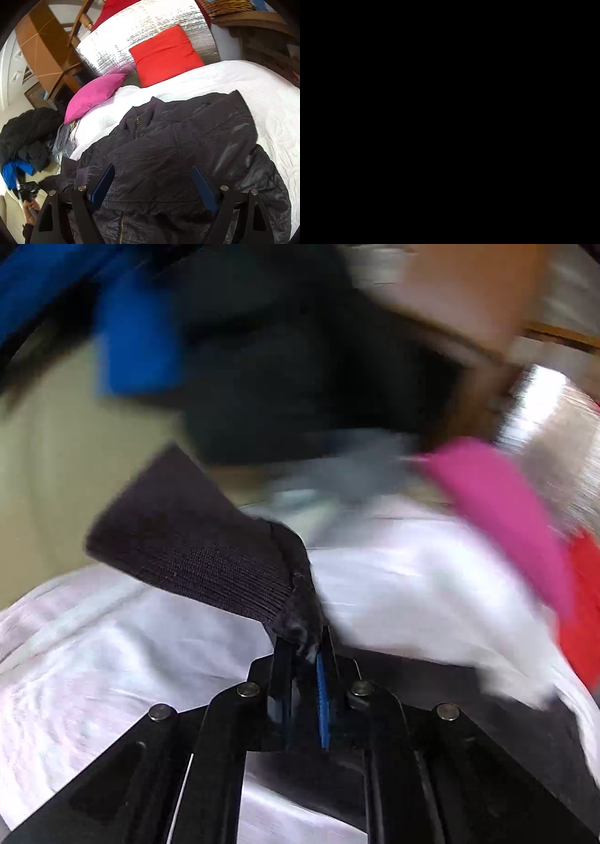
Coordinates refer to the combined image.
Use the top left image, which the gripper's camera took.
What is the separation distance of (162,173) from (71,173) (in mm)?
323

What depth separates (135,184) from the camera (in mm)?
191

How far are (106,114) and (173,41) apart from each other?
571 mm

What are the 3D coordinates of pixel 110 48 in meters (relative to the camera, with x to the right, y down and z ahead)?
(-0.314, -0.634, 0.667)

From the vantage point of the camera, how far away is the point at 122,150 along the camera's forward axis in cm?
27.0

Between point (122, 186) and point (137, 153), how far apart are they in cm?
7.8

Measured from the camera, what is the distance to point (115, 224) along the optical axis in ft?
0.478

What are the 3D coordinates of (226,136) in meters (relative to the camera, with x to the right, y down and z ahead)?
(0.118, 0.007, 0.154)

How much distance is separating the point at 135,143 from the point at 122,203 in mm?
134

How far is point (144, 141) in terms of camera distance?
25.1cm

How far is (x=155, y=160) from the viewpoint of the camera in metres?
0.210

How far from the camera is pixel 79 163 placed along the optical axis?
33.1 cm

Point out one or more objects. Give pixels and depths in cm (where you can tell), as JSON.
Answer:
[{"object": "red cushion", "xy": [165, 54], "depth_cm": 55.9}, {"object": "jacket", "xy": [178, 150], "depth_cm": 19.9}, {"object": "magenta pillow", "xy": [93, 93], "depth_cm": 48.2}, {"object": "white textured bedspread", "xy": [262, 104]}]

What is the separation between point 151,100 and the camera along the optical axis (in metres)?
0.381

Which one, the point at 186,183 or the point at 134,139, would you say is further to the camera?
the point at 134,139

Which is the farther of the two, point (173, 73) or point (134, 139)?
point (173, 73)

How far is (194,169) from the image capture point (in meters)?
0.106

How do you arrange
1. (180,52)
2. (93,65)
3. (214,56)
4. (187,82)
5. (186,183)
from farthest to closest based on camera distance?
(93,65) > (214,56) > (180,52) > (187,82) > (186,183)
